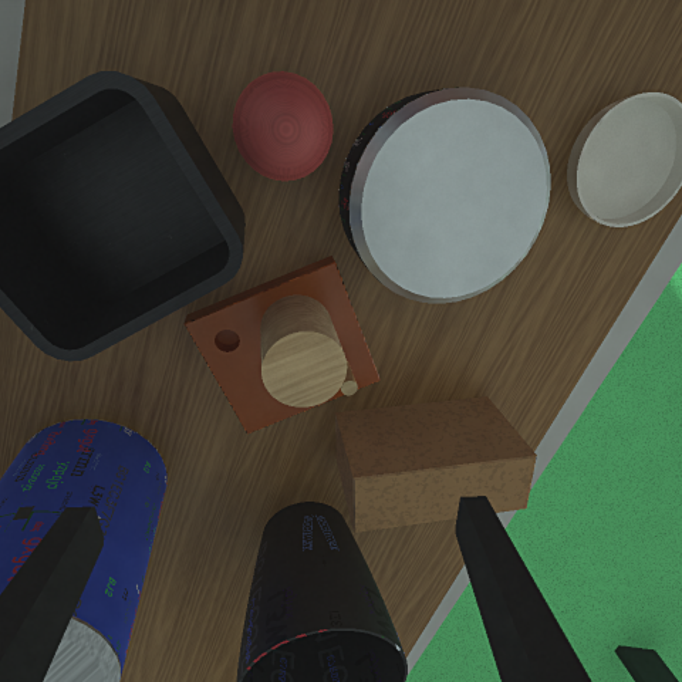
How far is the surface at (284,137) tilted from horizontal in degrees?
Roughly 8 degrees
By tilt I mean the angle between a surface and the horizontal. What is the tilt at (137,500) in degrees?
Roughly 90 degrees
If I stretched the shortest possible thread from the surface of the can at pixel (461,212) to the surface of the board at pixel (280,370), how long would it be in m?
Roughly 0.01 metres
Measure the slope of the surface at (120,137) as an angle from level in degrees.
Roughly 0 degrees
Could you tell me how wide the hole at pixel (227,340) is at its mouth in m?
Roughly 0.01 metres
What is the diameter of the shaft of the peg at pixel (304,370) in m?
Roughly 0.03 metres
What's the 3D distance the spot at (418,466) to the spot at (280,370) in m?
Roughly 0.08 metres
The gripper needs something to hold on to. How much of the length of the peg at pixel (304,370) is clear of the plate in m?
Roughly 0.04 metres
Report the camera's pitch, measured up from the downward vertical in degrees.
Roughly 26 degrees
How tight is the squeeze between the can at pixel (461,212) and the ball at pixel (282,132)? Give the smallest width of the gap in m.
Roughly 0.01 metres
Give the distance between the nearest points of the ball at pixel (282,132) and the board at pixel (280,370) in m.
Roughly 0.04 metres
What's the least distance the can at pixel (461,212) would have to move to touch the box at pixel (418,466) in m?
Roughly 0.07 metres
